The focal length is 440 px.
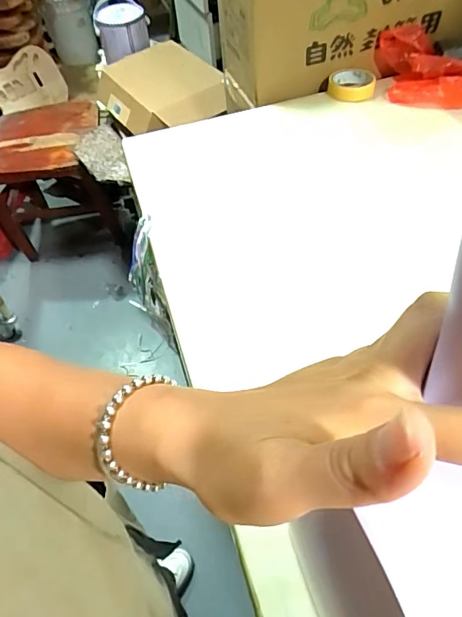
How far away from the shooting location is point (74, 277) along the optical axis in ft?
5.550

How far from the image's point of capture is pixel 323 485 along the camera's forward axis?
0.123 metres

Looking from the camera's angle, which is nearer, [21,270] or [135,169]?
[135,169]

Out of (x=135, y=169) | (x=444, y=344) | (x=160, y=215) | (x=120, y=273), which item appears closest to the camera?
(x=444, y=344)

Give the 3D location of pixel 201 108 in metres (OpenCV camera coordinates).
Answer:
(-0.078, -0.540, 1.197)

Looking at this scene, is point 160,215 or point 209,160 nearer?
point 209,160

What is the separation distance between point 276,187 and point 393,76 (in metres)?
0.321

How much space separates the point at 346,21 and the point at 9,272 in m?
1.452

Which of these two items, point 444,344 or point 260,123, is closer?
point 444,344

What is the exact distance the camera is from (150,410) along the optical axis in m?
0.193

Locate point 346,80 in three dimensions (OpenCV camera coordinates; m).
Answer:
(0.232, -0.456, 0.891)

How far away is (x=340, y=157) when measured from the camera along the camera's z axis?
0.959 metres

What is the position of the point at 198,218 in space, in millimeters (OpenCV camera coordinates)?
(-82, -227, 1124)

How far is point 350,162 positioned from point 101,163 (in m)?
0.752

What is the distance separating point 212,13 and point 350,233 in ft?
2.668

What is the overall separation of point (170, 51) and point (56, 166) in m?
0.510

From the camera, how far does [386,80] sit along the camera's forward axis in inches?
34.39

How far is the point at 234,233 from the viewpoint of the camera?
1.149 metres

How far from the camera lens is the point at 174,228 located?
1.138 m

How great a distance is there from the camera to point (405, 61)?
0.825 meters

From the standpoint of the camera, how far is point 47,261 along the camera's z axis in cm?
172.4

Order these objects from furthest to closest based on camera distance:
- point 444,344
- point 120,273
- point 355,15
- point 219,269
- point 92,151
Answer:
1. point 120,273
2. point 92,151
3. point 219,269
4. point 355,15
5. point 444,344

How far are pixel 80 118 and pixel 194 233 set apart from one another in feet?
2.664
